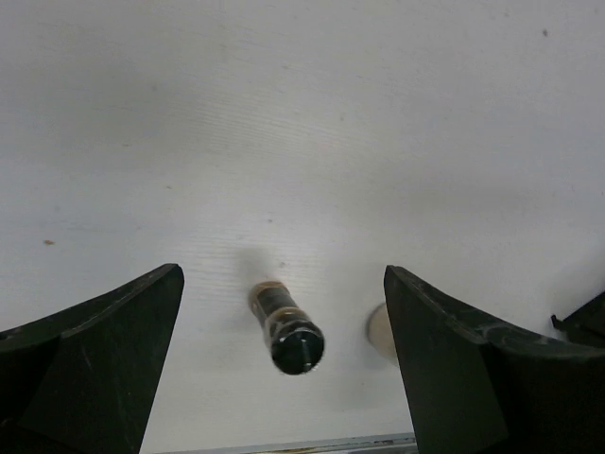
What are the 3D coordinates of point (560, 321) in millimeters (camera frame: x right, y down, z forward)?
(351, 120, 487)

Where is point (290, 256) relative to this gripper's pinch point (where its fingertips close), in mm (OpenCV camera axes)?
(1, 9, 216)

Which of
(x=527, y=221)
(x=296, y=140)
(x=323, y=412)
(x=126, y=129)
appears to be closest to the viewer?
(x=126, y=129)

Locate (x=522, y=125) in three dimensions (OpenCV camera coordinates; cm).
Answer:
(25.4, -11.8, 41.2)

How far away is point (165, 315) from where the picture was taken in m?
0.130

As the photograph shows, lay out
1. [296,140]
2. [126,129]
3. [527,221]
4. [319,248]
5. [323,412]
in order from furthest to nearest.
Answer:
[527,221] > [323,412] > [319,248] > [296,140] > [126,129]

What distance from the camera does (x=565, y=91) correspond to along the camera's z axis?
419 mm

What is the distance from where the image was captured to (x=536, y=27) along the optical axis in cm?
39.2

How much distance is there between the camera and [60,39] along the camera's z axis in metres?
0.278

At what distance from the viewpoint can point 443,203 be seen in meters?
0.403

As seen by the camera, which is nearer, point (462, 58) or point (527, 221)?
point (462, 58)

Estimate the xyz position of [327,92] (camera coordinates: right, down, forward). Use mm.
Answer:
(30, -128, 343)

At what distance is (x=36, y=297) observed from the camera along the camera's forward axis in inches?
12.15

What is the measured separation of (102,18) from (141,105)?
0.068 metres

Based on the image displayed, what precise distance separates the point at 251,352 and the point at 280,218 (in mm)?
139

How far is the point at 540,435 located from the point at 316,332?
21.8cm

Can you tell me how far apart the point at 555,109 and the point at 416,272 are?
0.248 meters

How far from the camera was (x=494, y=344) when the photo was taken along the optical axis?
71mm

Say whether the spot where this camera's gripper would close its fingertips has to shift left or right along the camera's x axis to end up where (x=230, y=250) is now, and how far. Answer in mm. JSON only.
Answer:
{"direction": "left", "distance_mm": 55}

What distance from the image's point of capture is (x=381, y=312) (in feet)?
1.316

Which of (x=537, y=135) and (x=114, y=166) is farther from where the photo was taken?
(x=537, y=135)

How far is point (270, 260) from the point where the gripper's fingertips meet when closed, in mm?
212

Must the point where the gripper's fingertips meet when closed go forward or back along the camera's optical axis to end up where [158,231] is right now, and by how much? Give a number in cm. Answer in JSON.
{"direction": "forward", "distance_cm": 17.6}

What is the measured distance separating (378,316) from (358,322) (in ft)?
0.073

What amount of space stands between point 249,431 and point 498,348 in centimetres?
38.7

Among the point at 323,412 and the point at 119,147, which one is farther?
the point at 323,412

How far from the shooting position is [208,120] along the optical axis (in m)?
0.319
